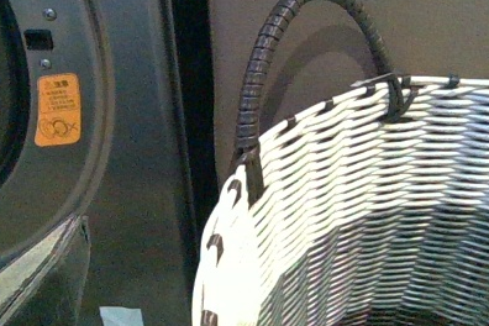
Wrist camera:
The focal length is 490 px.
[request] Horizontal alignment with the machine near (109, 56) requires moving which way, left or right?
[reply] left
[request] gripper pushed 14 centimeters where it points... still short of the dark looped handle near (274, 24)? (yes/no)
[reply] yes
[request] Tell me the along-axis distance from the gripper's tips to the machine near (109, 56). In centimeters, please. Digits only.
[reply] 23.8
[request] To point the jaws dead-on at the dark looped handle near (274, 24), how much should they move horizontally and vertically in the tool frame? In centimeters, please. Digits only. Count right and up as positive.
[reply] [1.1, -2.2]
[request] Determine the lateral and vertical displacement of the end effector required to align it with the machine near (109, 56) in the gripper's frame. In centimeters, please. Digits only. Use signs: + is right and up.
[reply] [-9.9, -6.8]
